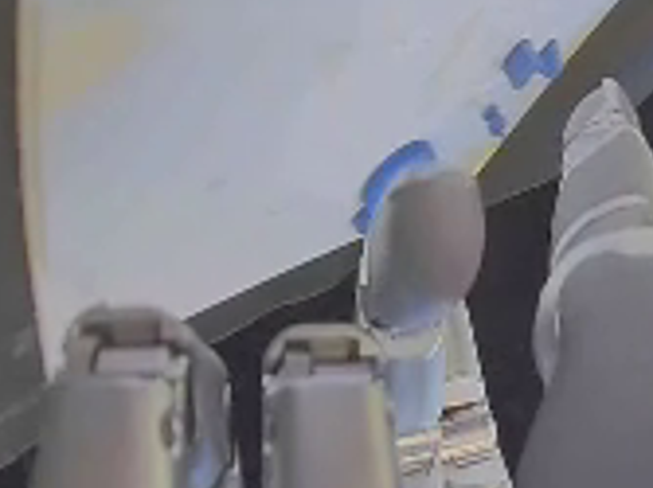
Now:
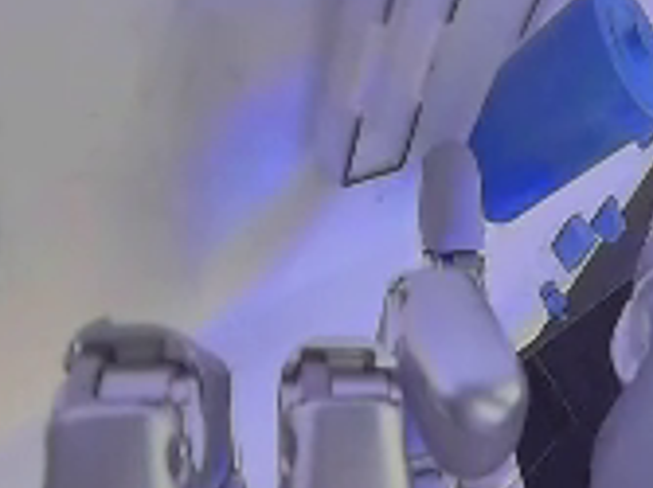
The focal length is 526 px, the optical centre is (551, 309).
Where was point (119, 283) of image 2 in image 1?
out of view
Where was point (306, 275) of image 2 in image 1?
out of view
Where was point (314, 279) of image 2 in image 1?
out of view
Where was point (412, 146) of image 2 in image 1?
out of view
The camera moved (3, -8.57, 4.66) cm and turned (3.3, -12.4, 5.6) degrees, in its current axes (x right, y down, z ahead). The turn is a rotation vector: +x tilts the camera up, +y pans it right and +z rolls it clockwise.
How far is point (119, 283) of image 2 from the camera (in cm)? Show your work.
Same point in image 1: out of view, so can't triangulate
Depth by eye ≈ 9.4 cm
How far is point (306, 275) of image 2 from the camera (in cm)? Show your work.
Same point in image 1: out of view, so can't triangulate
Depth by eye ≈ 15.2 cm
